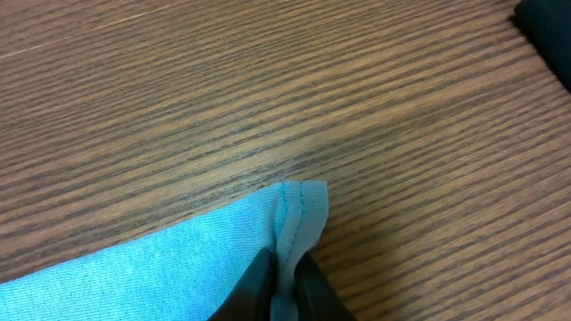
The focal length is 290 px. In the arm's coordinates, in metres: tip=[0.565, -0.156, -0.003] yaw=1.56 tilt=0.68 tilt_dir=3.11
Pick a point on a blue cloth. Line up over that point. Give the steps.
Blue cloth: at (161, 277)
Where the gripper would land: (282, 265)
Offset right in the image ≈ -0.040 m
Offset up in the image ≈ -0.004 m
Image right, in the arm's axes = (cos(yaw), sin(yaw)) = (cos(1.56), sin(1.56)) = (0.011, 1.000)
Image up, in the arm's axes = (-sin(yaw), cos(yaw)) = (-1.000, 0.011)
Move = offset right × image right + offset up × image up = -0.040 × (0.011, 1.000) + (-0.004) × (-1.000, 0.011) = (0.004, -0.040) m
New position = tip + move = (0.565, -0.156) + (0.004, -0.040) = (0.569, -0.196) m
Distance to move = √(0.004² + (-0.040)²) = 0.040 m
Lined up before the move (within 0.02 m)? 0.040 ≥ 0.02, so no
